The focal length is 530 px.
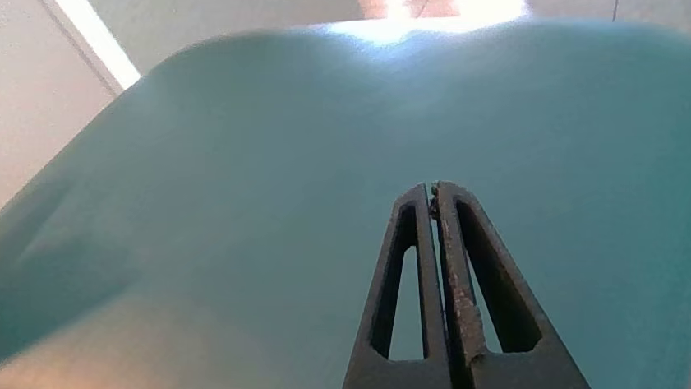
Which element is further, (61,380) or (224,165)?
(224,165)

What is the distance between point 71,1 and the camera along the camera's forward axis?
67.5cm

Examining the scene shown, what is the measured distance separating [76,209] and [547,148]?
0.254m

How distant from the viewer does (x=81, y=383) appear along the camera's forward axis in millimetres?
213

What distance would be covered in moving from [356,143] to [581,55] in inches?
4.41

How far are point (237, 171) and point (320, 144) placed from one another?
1.82 inches

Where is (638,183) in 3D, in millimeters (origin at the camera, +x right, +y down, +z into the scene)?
(103, -4, 177)

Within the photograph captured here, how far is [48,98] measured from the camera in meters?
1.712

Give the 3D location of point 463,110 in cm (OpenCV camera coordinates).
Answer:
(5.5, -3.9, 24.2)

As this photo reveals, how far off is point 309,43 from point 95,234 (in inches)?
6.78

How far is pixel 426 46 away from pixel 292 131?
0.289 ft

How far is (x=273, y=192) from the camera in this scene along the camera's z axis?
25.3 cm

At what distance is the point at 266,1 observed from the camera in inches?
37.79

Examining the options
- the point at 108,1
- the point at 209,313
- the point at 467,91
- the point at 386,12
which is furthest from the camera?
the point at 386,12

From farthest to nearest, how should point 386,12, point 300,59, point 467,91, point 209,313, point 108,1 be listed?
point 386,12, point 108,1, point 300,59, point 467,91, point 209,313

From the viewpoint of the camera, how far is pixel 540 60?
0.246m

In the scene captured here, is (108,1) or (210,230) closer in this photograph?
(210,230)

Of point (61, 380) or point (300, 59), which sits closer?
point (61, 380)

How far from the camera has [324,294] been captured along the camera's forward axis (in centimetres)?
19.9

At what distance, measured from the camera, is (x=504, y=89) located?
0.791 feet

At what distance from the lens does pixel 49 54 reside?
67.36 inches

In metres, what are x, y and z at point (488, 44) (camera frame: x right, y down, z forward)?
(0.075, -0.077, 0.271)

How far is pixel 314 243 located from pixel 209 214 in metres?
0.067
